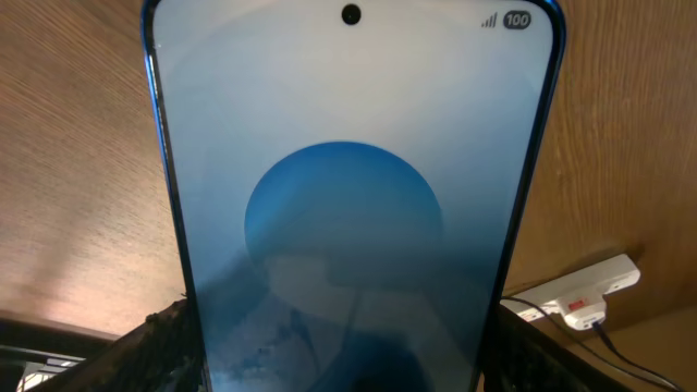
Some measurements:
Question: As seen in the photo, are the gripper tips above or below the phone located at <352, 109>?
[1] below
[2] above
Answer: [1]

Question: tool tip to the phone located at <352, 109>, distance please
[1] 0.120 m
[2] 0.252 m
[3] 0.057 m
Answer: [3]

